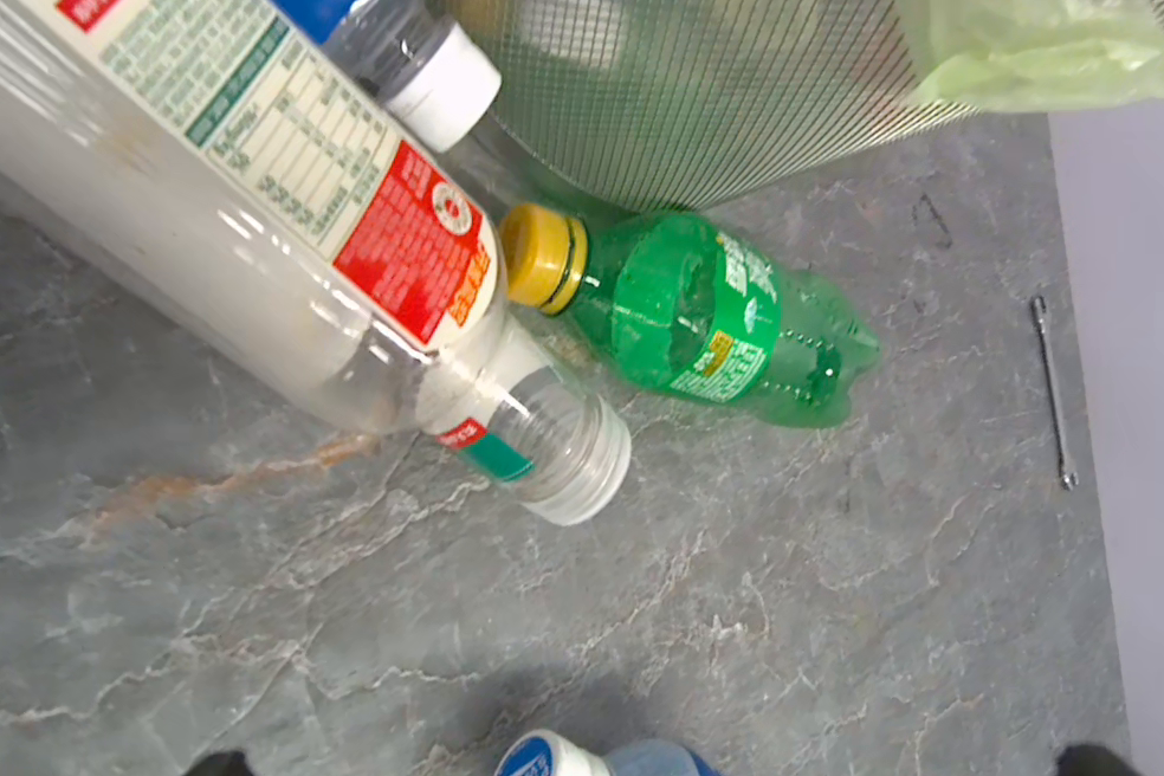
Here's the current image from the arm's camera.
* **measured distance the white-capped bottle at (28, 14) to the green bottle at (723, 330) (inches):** 7.7
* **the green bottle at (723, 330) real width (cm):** 5.7
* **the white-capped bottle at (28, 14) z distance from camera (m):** 0.138
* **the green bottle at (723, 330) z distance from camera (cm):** 26.9
